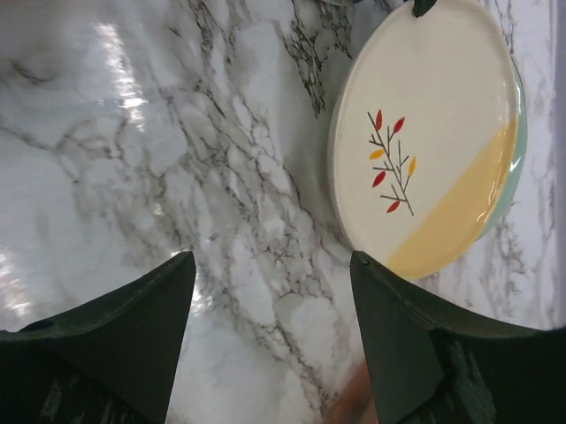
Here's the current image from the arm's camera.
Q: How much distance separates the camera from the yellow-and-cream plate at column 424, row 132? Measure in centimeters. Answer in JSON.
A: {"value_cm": 26.8}
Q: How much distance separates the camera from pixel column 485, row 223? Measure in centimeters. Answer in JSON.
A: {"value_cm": 32.1}
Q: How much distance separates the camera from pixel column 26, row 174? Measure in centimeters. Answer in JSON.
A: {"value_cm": 18.8}
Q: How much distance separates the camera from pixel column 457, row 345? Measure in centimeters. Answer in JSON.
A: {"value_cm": 5.6}
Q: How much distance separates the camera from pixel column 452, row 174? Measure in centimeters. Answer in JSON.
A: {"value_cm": 29.2}
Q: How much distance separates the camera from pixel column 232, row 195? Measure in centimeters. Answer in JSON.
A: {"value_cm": 24.3}
